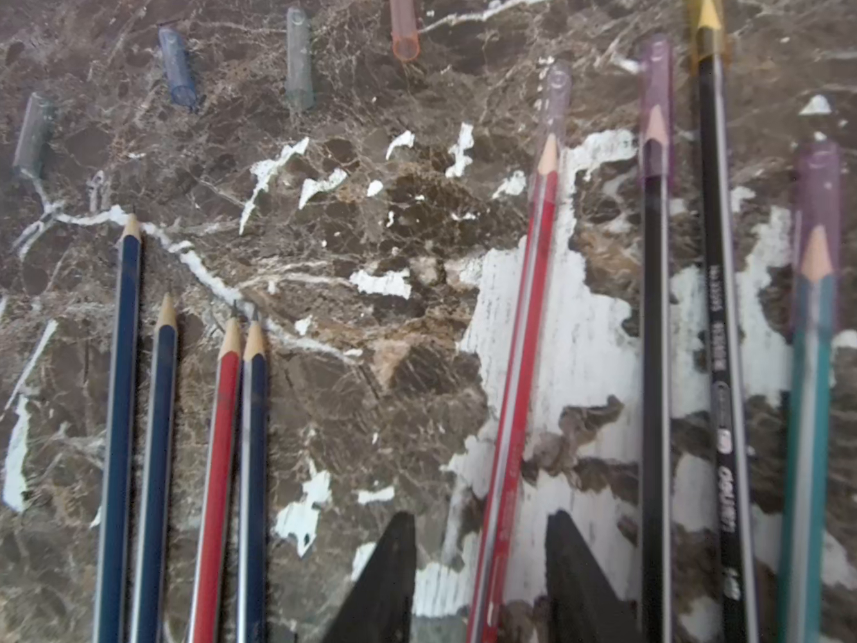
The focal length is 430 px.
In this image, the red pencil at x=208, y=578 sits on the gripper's left.
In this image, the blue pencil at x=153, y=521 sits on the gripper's left.
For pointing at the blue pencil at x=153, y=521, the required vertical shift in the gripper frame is down.
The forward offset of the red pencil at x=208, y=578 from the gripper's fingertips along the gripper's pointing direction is 1.4 cm.
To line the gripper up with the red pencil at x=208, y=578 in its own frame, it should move 7.9 cm left and 3.8 cm down.
